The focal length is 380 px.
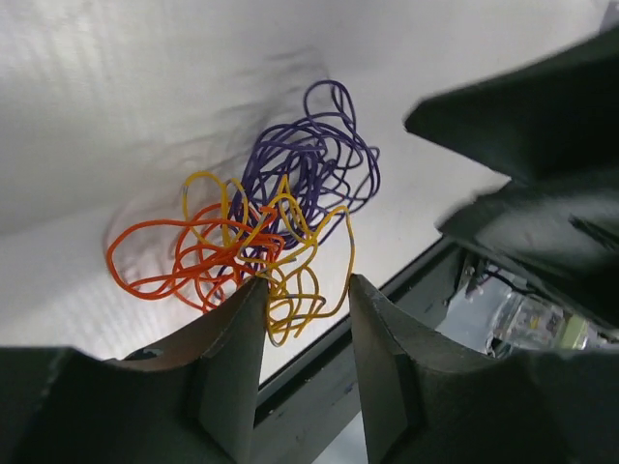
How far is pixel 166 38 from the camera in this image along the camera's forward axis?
12.6 cm

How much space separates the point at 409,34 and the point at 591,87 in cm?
12.0

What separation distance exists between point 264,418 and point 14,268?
208 mm

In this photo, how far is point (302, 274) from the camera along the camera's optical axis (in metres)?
0.238

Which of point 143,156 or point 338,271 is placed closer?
point 143,156

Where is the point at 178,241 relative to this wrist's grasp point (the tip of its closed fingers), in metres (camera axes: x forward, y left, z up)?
(0.011, 0.055, 0.016)

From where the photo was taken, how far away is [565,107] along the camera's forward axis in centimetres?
14.2

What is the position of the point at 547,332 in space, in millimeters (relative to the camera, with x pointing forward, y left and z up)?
(843, -530, -211)

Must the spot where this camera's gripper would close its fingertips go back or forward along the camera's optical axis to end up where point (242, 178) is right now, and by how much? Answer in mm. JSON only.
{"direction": "forward", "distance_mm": 23}

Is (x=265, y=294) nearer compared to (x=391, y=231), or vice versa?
(x=265, y=294)

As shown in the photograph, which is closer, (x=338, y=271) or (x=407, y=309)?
(x=338, y=271)

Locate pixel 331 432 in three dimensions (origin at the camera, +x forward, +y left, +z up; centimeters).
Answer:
(38.1, -2.0, -19.7)

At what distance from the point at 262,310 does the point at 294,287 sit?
0.099 metres

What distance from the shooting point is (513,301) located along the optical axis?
888 millimetres

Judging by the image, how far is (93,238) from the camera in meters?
0.135

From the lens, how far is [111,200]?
134 mm

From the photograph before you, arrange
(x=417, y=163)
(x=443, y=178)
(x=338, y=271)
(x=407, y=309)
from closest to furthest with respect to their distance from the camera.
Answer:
(x=338, y=271) → (x=417, y=163) → (x=443, y=178) → (x=407, y=309)

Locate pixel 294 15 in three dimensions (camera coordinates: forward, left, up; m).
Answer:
(0.160, 0.007, 0.095)

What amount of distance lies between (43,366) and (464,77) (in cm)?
33.4

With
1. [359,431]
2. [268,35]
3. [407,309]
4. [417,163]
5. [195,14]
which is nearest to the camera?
[195,14]

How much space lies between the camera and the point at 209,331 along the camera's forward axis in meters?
0.088

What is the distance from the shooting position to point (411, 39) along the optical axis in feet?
0.749

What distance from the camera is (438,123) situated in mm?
147

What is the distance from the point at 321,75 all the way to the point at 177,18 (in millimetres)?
78

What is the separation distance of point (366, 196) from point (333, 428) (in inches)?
9.99

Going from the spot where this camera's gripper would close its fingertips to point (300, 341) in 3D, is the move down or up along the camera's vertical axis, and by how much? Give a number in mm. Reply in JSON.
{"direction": "down", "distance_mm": 57}

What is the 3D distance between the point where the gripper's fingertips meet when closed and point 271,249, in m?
0.031
